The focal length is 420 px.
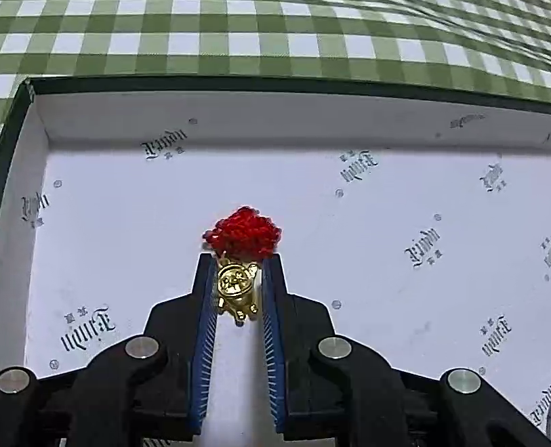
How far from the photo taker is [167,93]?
13.3 centimetres

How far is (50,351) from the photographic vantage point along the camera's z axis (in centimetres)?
11.6

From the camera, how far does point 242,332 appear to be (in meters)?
0.133

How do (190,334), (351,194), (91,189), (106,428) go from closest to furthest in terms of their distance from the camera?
(106,428) → (190,334) → (91,189) → (351,194)

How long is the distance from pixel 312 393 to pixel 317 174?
104 mm

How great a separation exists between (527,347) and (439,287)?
0.173 ft

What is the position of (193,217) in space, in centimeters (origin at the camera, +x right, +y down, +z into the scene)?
(-2.9, -0.2, 14.5)

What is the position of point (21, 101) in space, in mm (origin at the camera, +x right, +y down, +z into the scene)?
(-84, -38, 115)

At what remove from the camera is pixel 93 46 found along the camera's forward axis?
0.172 meters

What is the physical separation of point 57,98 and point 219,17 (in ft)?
0.338

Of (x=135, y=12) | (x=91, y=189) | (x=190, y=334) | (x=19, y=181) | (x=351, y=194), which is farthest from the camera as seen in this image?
(x=135, y=12)

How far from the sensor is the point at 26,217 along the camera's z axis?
0.123 meters

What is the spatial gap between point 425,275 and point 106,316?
0.116m

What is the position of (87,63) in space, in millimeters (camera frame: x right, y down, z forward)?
(-86, -72, 168)

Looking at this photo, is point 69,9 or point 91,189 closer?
point 91,189

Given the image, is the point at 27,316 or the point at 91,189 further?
the point at 91,189

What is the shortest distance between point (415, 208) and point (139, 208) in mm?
108

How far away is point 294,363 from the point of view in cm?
7.8

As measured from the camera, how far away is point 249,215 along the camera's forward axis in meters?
0.141

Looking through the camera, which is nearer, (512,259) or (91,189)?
(91,189)

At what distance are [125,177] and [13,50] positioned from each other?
0.328 feet

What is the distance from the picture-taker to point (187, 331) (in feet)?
0.278

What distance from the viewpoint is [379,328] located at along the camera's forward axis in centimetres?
14.2
